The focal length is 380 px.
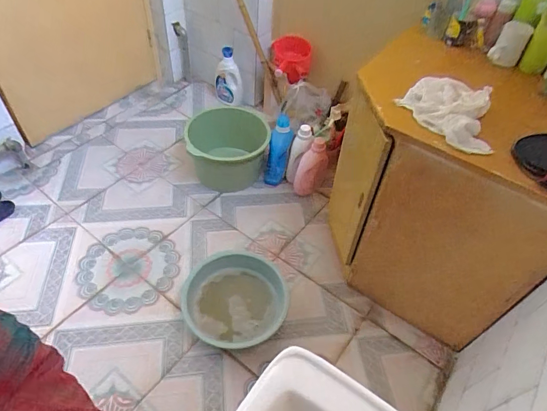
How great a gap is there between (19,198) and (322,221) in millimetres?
1306

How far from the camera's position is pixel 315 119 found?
70.30 inches

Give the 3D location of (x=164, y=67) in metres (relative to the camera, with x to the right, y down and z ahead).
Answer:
(-0.695, -0.885, 2.423)

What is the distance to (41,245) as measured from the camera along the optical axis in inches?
59.81

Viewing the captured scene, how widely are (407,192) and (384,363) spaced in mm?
569

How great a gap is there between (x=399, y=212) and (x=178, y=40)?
70.63 inches

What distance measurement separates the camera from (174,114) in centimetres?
204.6

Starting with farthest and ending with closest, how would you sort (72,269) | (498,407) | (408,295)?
(72,269), (408,295), (498,407)

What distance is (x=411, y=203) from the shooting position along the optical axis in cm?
104.4

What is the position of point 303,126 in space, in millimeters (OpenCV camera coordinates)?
(129, -334, 1617)

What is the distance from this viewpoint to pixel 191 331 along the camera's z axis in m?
1.25

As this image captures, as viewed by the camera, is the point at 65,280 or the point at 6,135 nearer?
the point at 65,280

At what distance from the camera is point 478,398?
879mm

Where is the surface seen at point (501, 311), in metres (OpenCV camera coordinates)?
(0.620, 0.288, 1.042)

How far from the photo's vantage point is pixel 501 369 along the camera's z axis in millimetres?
867

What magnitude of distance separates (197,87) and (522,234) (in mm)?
1966

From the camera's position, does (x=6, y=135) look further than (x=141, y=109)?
No

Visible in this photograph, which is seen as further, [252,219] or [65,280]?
[252,219]

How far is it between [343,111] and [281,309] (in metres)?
0.85

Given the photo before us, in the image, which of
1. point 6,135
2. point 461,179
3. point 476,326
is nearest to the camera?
point 461,179

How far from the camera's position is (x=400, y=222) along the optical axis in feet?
3.68

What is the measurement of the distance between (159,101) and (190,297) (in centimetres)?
125.1

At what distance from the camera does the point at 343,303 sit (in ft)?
4.53
